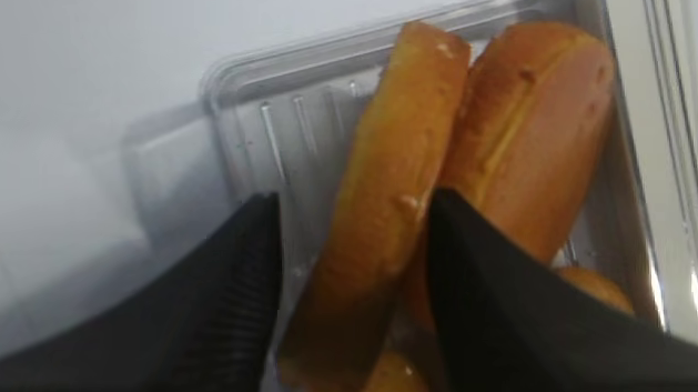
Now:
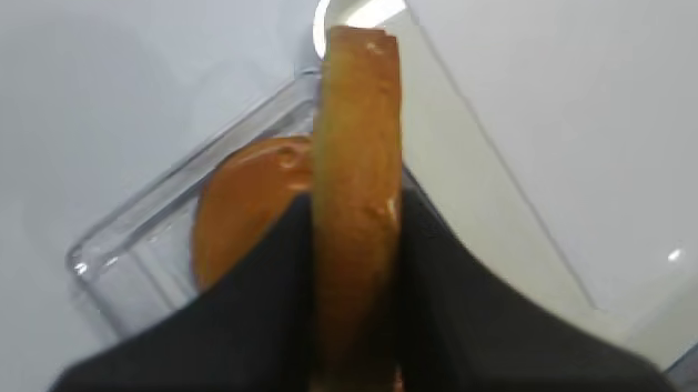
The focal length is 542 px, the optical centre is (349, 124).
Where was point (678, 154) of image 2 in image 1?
out of view
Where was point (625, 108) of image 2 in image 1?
out of view
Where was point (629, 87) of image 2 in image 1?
out of view
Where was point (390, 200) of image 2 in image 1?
moved
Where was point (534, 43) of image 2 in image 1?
out of view
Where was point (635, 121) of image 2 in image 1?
out of view
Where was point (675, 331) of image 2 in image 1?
out of view
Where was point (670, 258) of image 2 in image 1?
out of view
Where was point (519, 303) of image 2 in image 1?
on the gripper
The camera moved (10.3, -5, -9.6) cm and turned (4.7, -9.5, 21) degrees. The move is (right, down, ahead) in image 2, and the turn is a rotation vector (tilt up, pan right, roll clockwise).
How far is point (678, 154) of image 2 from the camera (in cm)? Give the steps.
Match in image 1: out of view, so can't triangulate
Depth ~ 29.9 cm
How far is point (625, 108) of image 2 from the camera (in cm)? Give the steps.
Match in image 1: out of view, so can't triangulate
Depth ~ 29.9 cm
